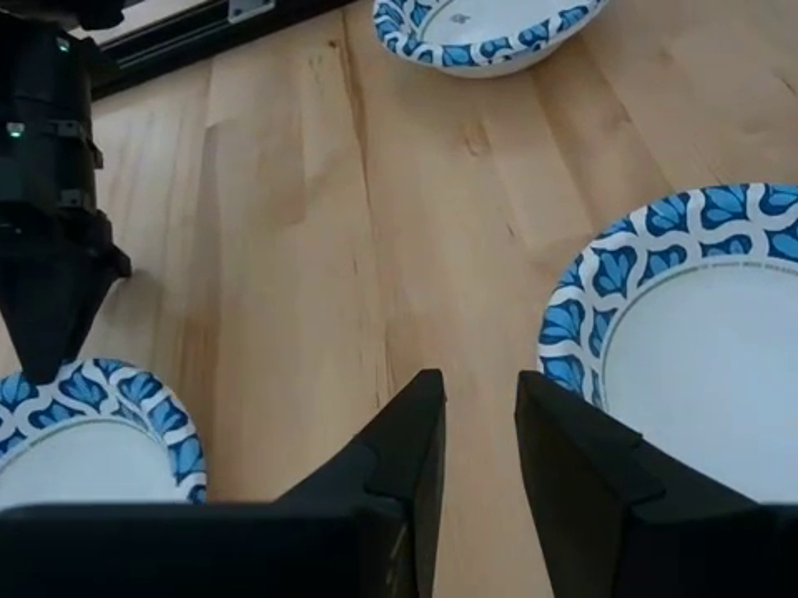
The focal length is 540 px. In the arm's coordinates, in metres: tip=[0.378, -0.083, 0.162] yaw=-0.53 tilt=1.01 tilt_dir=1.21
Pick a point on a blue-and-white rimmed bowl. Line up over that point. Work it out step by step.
Blue-and-white rimmed bowl: at (85, 439)
Spot straight below the gripper: (563, 558)
Offset right in the picture: about -0.273 m
Offset up in the picture: about 0.076 m
Picture right, in the arm's axes = (cos(yaw), sin(yaw)) = (cos(-0.53), sin(-0.53)) = (0.863, -0.506)
Picture up, in the arm's axes = (-sin(yaw), cos(yaw)) = (0.506, 0.863)
Move = offset right * picture right + offset up * picture up = -0.273 * (0.863, -0.506) + 0.076 * (0.506, 0.863) = (-0.197, 0.204) m
Goal = tip + move = (0.378, -0.083) + (-0.197, 0.204) = (0.181, 0.121) m
Length of the move = sqrt((-0.197)^2 + 0.204^2) = 0.284 m
Lined up to begin with (within 0.02 m)? 0.284 >= 0.02, so no
